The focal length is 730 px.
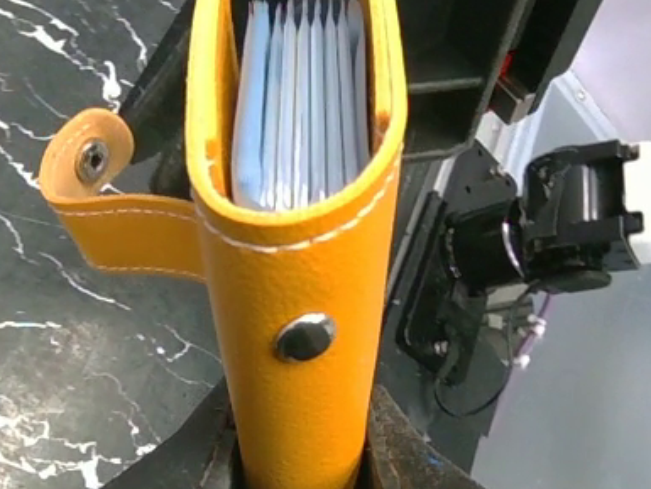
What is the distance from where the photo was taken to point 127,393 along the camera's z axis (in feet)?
1.219

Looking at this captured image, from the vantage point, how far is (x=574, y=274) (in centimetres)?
47.3

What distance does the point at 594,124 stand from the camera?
761 millimetres

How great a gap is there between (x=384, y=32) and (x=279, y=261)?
34 millimetres

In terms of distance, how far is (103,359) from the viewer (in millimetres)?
368

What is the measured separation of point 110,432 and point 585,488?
1.450 ft

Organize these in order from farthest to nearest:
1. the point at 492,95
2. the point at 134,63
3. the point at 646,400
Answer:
the point at 646,400, the point at 134,63, the point at 492,95

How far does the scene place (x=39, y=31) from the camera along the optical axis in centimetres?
38.7

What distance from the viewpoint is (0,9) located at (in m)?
0.376

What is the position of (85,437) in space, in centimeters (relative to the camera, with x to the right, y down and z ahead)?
(-11.8, 9.5, 35.2)

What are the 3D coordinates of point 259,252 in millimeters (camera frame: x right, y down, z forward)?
(-6, 1, 69)

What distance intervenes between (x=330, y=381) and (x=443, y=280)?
46.7 centimetres

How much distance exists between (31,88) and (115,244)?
0.863 feet

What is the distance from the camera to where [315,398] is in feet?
0.280

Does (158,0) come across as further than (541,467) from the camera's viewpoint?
No

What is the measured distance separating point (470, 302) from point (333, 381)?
19.06 inches

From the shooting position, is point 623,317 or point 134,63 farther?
point 623,317

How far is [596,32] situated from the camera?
711 millimetres

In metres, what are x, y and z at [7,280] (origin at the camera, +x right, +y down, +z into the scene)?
(-0.152, 0.017, 0.346)

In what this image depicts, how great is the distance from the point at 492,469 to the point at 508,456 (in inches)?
0.89

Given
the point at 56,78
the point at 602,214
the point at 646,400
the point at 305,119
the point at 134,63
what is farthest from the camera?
the point at 646,400

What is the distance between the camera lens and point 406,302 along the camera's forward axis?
0.521 m

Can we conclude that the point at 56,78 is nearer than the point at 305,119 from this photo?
No
